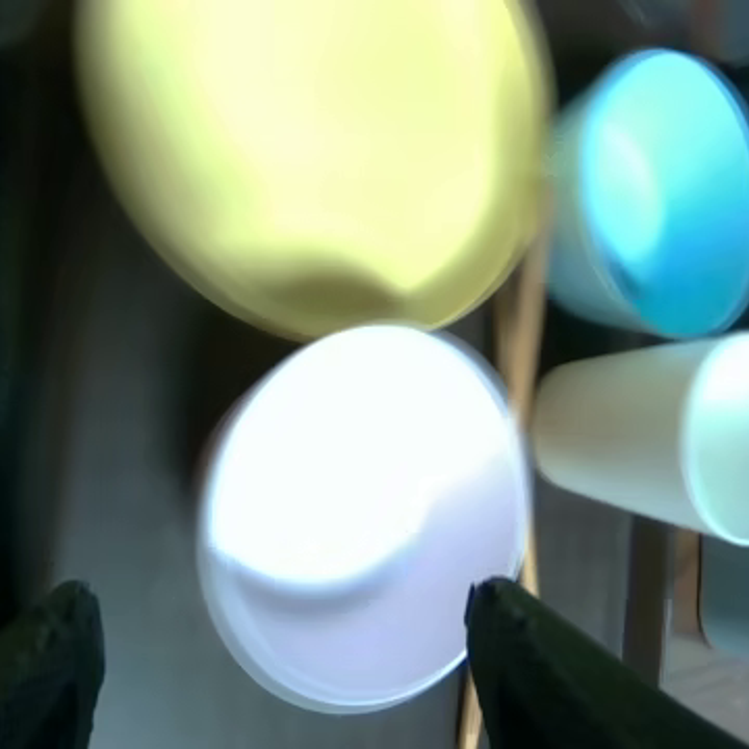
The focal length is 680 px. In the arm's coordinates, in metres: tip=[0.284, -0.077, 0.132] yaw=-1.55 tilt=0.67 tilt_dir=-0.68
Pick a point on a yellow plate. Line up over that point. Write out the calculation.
Yellow plate: pixel (319, 127)
Spot straight below the gripper: (83, 492)
Error right in the picture ~ 0.085 m
Error up in the picture ~ 0.134 m
Picture right, in the arm's axes = (cos(yaw), sin(yaw)) = (cos(-1.55), sin(-1.55)) = (0.021, -1.000)
Picture up, in the arm's axes = (-sin(yaw), cos(yaw)) = (1.000, 0.021)
Move = error right * picture right + error up * picture up = 0.085 * (0.021, -1.000) + 0.134 * (1.000, 0.021) = (0.136, -0.082) m
Goal = tip + move = (0.284, -0.077) + (0.136, -0.082) = (0.420, -0.159) m
Length of the move = sqrt(0.136**2 + (-0.082)**2) = 0.159 m
Lined up to begin with (within 0.02 m)? 0.159 >= 0.02, so no
